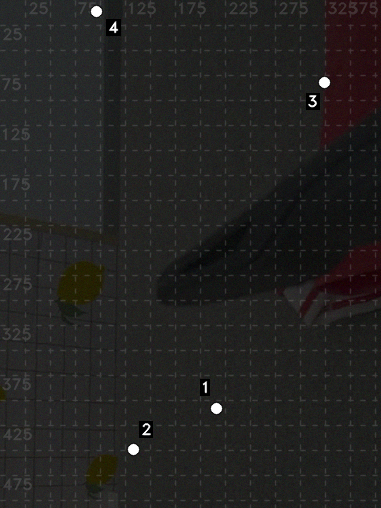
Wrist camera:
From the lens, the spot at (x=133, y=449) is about 42.6 cm away.
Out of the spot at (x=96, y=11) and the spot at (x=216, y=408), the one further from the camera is the spot at (x=96, y=11).
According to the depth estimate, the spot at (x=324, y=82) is 31.4 cm from the camera.
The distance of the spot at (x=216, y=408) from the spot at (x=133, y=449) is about 13.1 cm.
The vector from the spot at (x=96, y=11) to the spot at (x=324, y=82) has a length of 124.1 cm.
